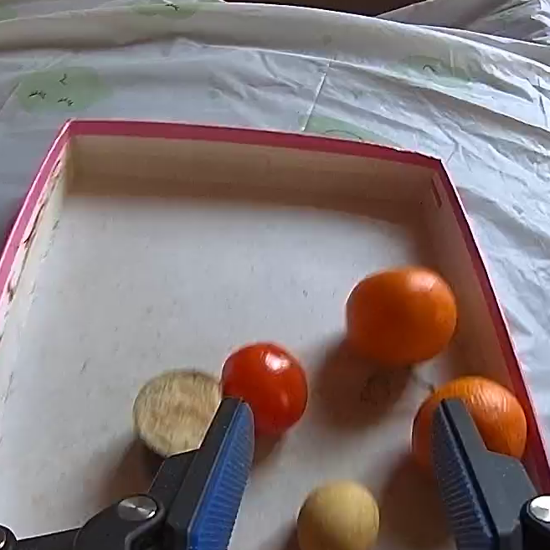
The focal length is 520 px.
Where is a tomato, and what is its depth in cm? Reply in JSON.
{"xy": [261, 374], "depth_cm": 16.1}
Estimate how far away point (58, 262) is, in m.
0.195
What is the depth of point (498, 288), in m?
0.247
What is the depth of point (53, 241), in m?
0.201
